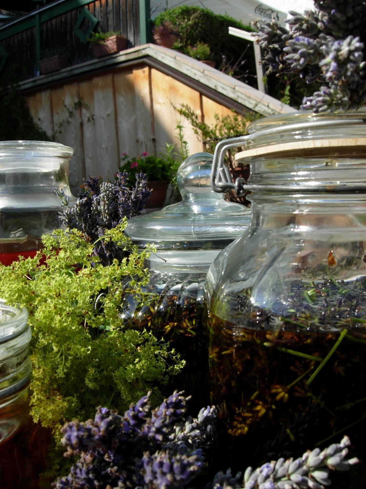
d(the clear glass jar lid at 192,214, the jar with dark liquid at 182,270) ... 6 cm
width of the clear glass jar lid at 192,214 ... 11 cm
